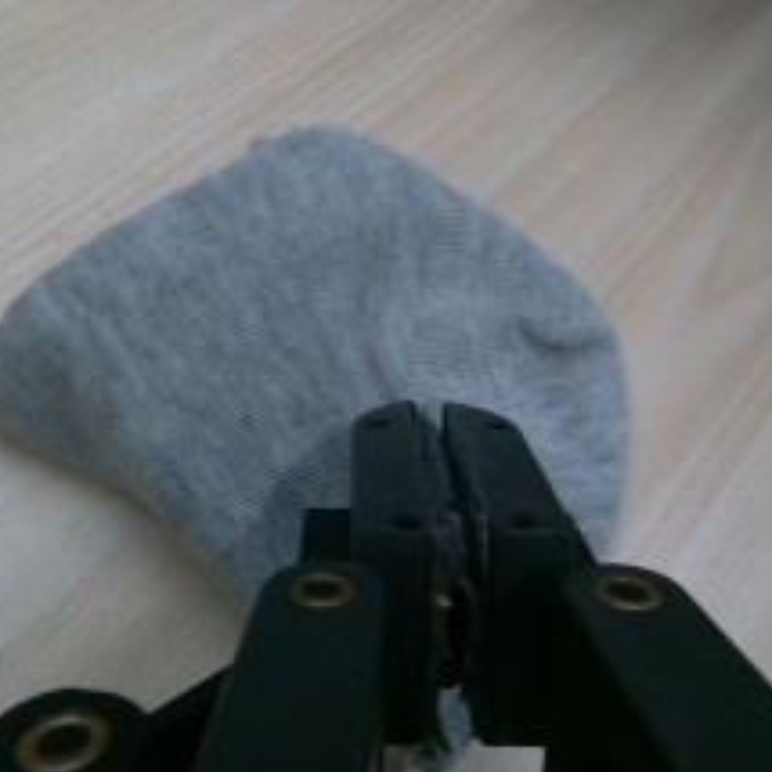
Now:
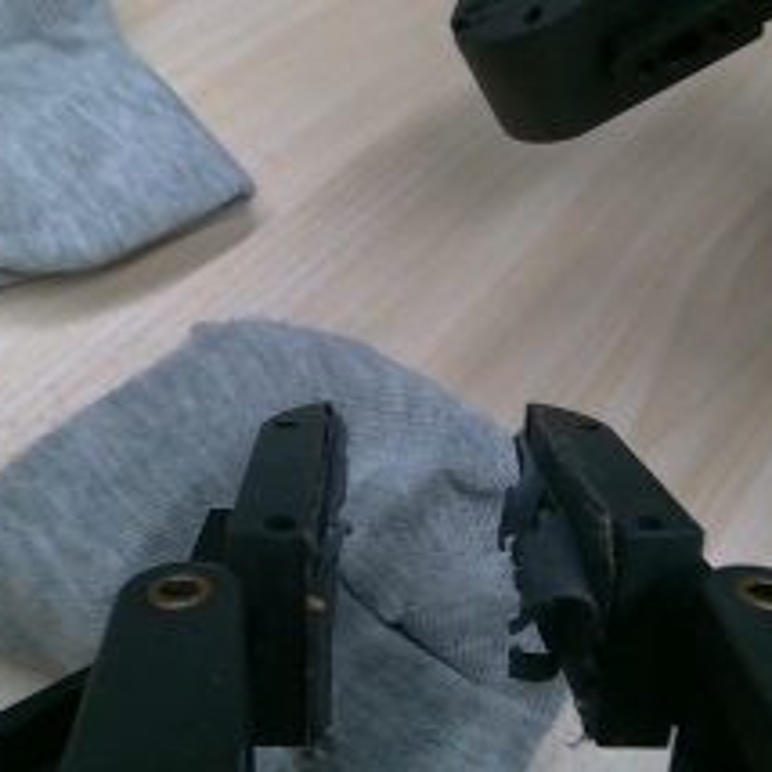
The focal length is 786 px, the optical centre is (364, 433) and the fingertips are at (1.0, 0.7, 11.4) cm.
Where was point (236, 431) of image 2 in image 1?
[310, 244]
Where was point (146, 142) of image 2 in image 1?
out of view
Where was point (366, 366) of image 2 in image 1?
[448, 197]
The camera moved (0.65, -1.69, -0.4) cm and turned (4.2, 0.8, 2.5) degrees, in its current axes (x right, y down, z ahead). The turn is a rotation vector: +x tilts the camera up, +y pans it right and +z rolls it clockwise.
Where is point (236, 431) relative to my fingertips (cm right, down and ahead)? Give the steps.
Match in image 1: (310, 244)
Lens distortion: small
With the camera's turn undone = (310, 244) rotated by (-4.2, -0.8, -2.5) degrees = (293, 307)
Disparity in y = 307 - 431 = -124 px
Pixels from centre = 307 - 433 = -126 px
Depth = (focal length * move down - pixels from centre * move ahead) / disparity = (786 * (-1.69) - (-126) * (-0.4)) / (-124) = (-1328.34 - 50.4) / (-124) = -1378.74 / (-124) = 11.1 cm
Right of the camera = (x - centre x) * depth / focal length = (236 - 364) * 11.1 / 786 = -1.8 cm
Down from the camera = (y - centre y) * depth / focal length = (431 - 433) * 11.1 / 786 = 0.0 cm
Offset = (right, down, depth) - fingertips = (-1.8, 0.0, 11.1) - (1.0, 0.7, 11.4) = (-2.8, -0.7, -0.3) cm
Between the fingers? maybe
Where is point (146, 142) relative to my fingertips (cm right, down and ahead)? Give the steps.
Match in image 1: out of view, so can't triangulate
Depth ~ 15.3 cm
Right of the camera = (x - centre x) * depth / focal length = (146 - 364) * 15.3 / 786 = -4.2 cm
Down from the camera = (y - centre y) * depth / focal length = (142 - 433) * 15.3 / 786 = -5.7 cm
Offset = (right, down, depth) - fingertips = (-4.2, -5.7, 15.3) - (1.0, 0.7, 11.4) = (-5.2, -6.4, 3.9) cm
Between the fingers? no
